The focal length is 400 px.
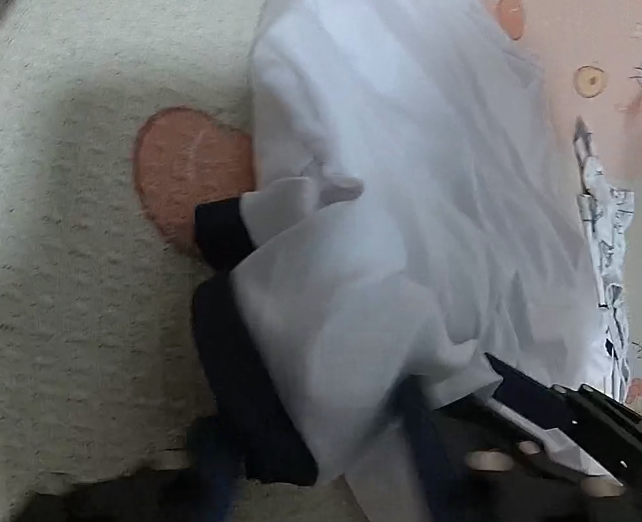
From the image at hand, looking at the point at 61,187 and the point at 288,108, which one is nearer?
the point at 61,187

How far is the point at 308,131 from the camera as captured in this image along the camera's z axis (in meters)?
0.142

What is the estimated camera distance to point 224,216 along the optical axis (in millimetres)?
114

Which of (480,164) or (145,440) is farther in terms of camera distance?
(480,164)

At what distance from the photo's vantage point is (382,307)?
10.3 centimetres

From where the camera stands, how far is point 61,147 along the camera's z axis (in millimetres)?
94

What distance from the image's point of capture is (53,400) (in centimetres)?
8.2

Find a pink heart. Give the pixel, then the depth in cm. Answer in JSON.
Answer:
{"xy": [189, 173], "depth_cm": 11.9}

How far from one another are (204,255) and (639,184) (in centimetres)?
68.7

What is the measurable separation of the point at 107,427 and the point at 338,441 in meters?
0.062

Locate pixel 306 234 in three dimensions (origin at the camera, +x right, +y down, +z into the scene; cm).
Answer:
(-0.4, -0.7, 10.3)

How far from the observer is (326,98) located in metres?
0.153

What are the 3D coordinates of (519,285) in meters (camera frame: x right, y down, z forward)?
(0.132, 0.016, 0.244)

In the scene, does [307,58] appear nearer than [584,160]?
Yes

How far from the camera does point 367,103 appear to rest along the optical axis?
176 mm

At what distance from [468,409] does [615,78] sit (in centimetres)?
68.8

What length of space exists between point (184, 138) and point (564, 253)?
0.320m

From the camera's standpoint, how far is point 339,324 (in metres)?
0.096
